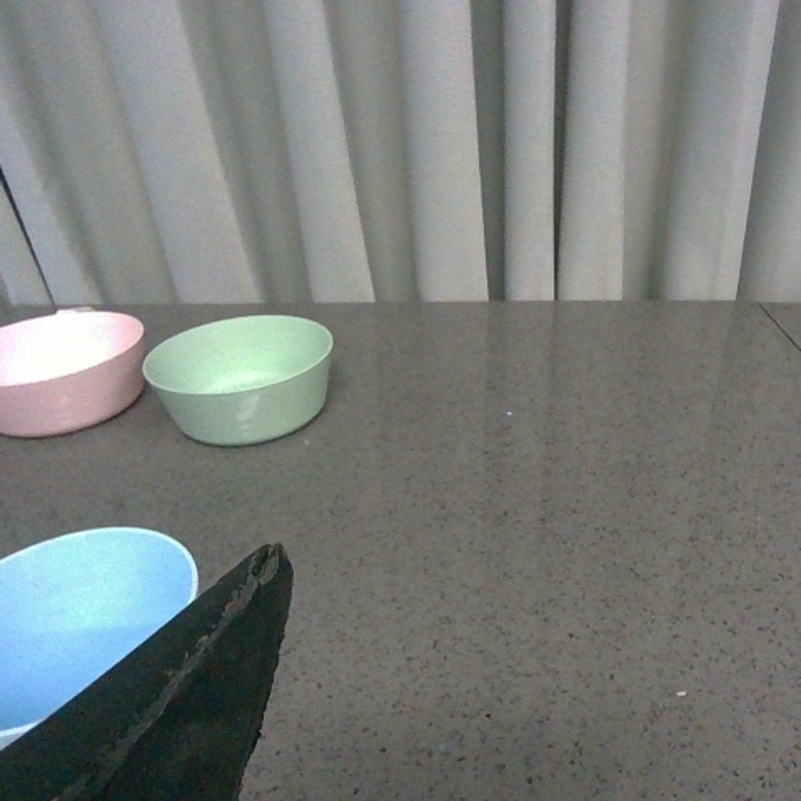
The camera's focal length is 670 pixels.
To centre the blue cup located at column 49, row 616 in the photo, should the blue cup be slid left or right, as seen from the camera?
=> Right
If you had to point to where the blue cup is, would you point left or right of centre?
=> Left
